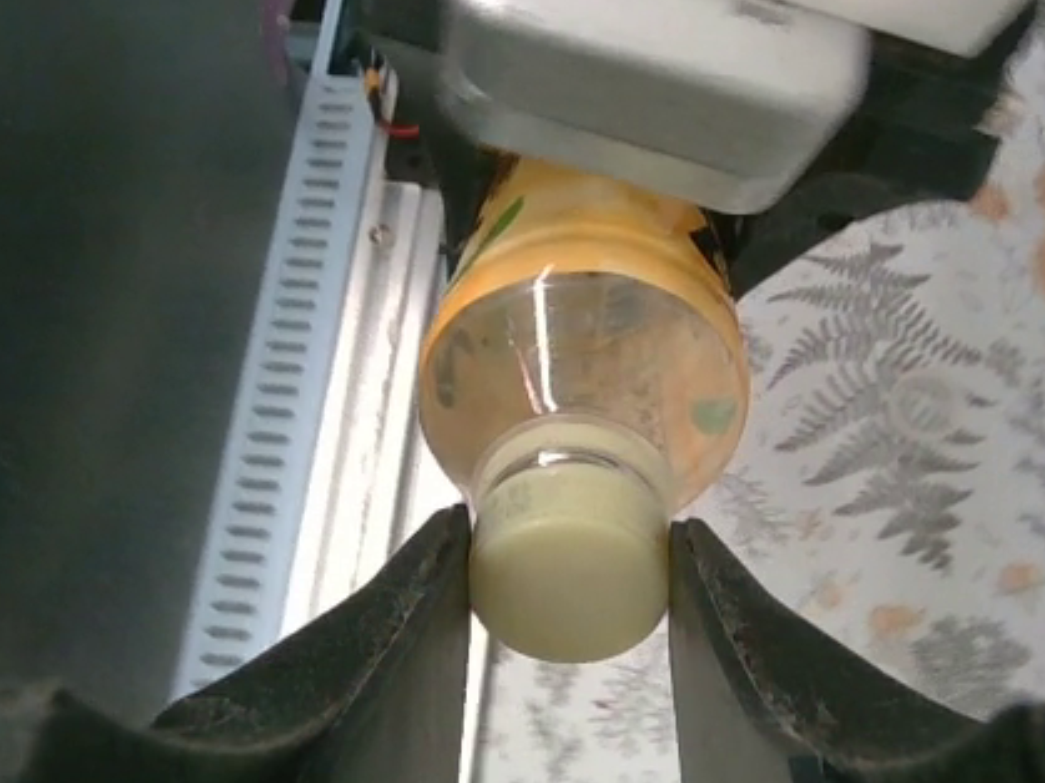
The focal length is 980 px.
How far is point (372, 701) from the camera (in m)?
0.078
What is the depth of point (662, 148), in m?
0.108
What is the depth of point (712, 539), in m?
0.128
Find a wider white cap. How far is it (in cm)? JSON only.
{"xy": [569, 532], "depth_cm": 13.6}
